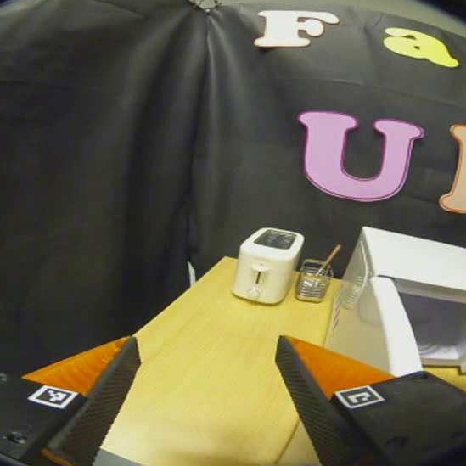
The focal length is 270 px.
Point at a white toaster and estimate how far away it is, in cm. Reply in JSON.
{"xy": [267, 266], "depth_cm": 58.2}
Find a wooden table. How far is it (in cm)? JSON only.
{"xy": [210, 354], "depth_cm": 46.8}
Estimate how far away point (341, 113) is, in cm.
60.3
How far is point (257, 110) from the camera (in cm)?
70.9
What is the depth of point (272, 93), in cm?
67.1
